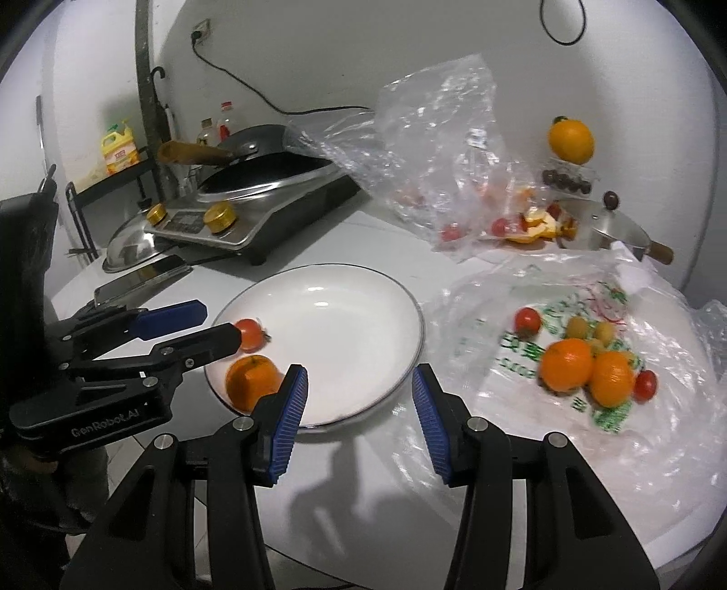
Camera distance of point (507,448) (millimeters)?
The distance from the camera to point (507,448) is 62 millimeters.

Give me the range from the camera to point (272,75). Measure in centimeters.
Point (272,75) appears at a camera distance of 57.1 centimeters.

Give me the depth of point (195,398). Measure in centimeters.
Point (195,398) lies at roughly 19.7 centimeters from the camera.

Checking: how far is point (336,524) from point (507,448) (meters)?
The direct distance between point (336,524) and point (507,448) works out to 0.121 meters.

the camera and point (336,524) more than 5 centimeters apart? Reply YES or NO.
YES

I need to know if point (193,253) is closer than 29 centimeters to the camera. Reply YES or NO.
NO

